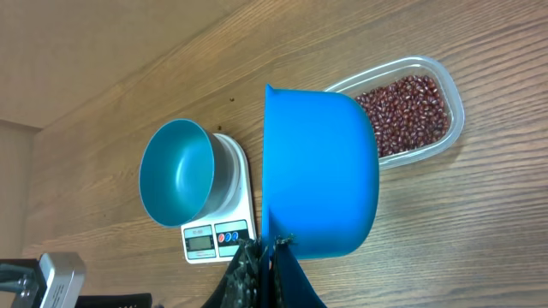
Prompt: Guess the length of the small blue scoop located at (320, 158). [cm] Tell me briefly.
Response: The longest side of the small blue scoop located at (320, 158) is approximately 6.4 cm.

